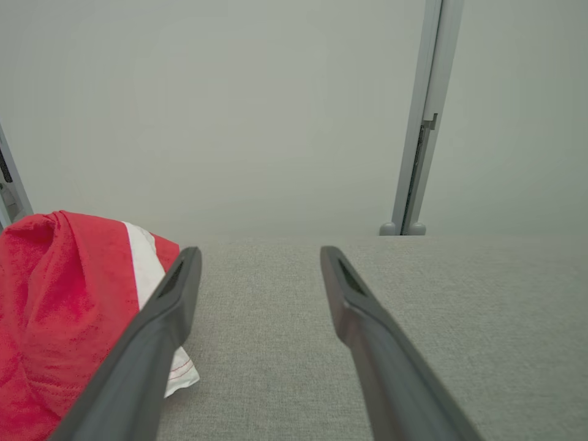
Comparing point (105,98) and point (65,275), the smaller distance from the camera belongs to point (65,275).
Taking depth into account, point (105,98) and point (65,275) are 637 mm apart.
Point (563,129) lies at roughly 714 mm from the camera.
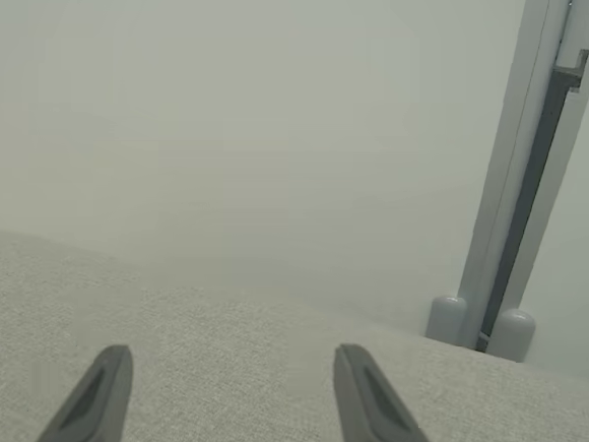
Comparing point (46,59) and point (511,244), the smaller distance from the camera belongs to point (511,244).
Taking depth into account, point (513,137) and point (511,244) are 117 mm apart.
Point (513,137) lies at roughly 555 mm from the camera.
